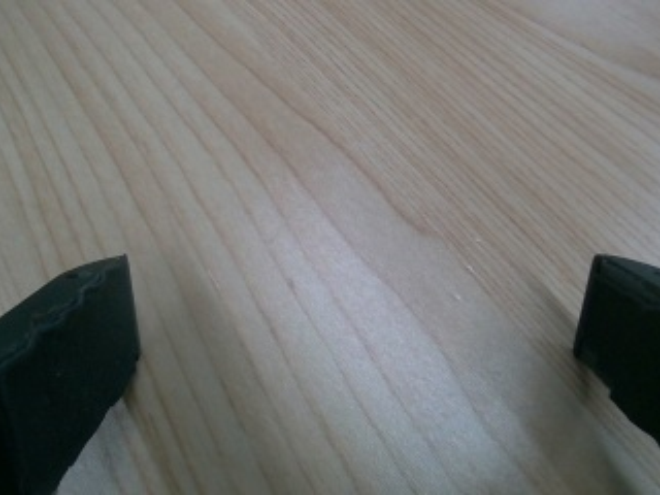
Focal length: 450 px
(1) Compare the depth of point column 564, row 289 and point column 306, row 56. Which is farther?
Solution: The more distant is point column 306, row 56.
(2) How far is point column 471, row 120 from where the picture was taken? Round it.
Solution: About 12 centimeters.
(3) Give the depth of point column 444, row 390 relative to the camera. Round it.
Solution: Around 9 centimeters.
(4) What depth would a depth sensor at the camera report for point column 374, row 337? Round it.
Solution: Roughly 10 centimeters.
(5) Tell me the distance between the camera and point column 52, row 166. Round it.
Solution: 11 centimeters.
(6) In this picture, how far from the camera is point column 535, row 223? Round it.
Solution: Somewhere near 11 centimeters.
